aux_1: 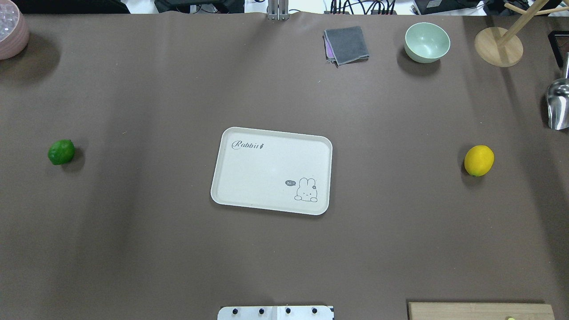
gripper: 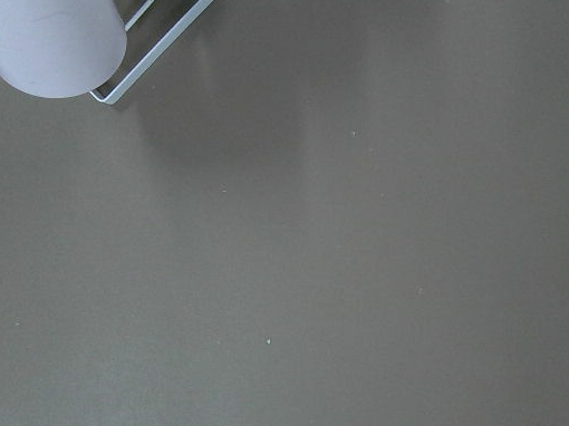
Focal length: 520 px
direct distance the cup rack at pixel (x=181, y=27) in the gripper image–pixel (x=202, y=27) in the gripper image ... 1.5 cm
